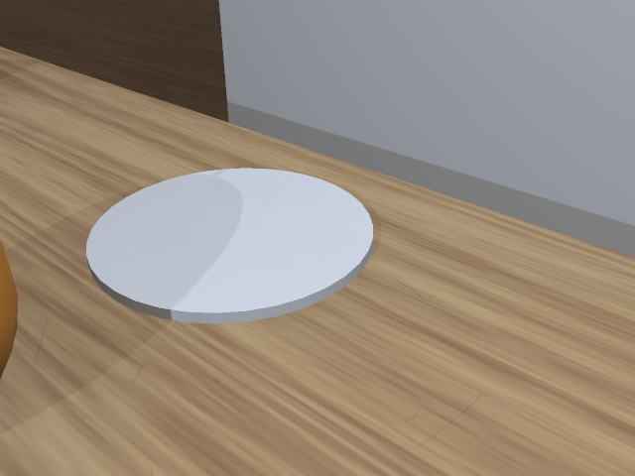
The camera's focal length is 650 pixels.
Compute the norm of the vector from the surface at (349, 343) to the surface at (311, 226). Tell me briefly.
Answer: Somewhere around 6.2 centimetres.
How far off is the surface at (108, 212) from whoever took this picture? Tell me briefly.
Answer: Depth: 24.6 centimetres.
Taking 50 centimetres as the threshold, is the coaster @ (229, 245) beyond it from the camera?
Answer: nope
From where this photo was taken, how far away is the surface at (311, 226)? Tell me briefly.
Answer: Maybe 23.5 centimetres.
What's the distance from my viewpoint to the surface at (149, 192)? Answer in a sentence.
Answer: It's roughly 26.0 centimetres from the lens.
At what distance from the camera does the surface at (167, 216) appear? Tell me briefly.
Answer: Looks like 24.3 centimetres.
